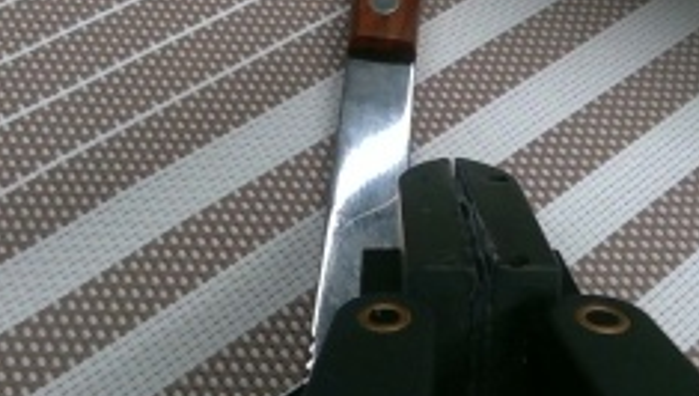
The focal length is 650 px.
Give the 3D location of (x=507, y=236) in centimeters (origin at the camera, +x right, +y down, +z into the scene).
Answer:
(1.9, 0.5, 7.8)

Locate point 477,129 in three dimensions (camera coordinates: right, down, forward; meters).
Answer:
(0.025, -0.013, 0.122)

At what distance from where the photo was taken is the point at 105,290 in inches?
4.35

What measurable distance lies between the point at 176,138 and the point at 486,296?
0.232 ft

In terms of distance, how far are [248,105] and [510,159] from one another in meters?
0.05

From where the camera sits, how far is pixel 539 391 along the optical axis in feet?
0.24

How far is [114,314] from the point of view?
109 millimetres

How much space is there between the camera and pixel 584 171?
11.8cm

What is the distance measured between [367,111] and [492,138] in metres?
0.02

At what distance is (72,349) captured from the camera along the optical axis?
10.7 centimetres

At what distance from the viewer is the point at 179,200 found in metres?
0.12

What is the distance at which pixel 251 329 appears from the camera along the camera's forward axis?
0.354ft

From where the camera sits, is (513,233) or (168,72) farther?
(168,72)

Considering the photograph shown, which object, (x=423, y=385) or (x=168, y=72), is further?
(x=168, y=72)

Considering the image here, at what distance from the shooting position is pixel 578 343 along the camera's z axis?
0.07 metres

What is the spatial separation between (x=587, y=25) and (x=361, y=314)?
9.1cm

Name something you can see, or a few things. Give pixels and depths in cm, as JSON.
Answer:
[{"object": "wooden-handled table knife", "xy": [379, 40], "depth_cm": 12.2}]

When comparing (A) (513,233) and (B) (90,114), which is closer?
(A) (513,233)
